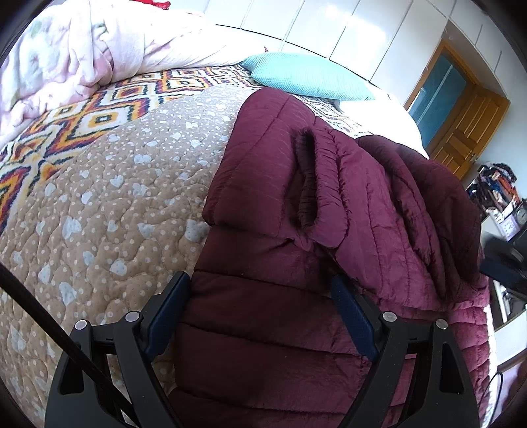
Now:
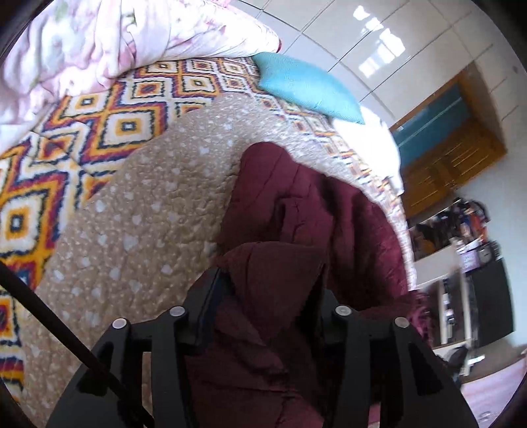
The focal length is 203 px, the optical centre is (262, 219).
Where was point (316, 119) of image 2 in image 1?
[323, 106]
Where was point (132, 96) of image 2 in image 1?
[112, 99]
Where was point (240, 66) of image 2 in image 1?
[230, 71]
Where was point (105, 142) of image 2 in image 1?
[75, 134]
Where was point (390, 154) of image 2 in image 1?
[410, 128]
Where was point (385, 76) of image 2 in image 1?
[377, 63]
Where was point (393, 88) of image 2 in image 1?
[388, 73]
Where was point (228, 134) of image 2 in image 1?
[222, 112]
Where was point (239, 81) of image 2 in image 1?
[230, 80]
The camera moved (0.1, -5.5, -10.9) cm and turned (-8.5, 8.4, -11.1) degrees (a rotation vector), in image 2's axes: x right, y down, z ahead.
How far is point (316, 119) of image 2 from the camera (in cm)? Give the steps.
In image 1: (323, 106)
Lens distortion: too large to triangulate
Depth by eye ≈ 65.7 cm
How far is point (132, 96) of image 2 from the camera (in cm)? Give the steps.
In image 1: (112, 99)
Lens distortion: too large to triangulate
Depth by eye ≈ 26.1 cm
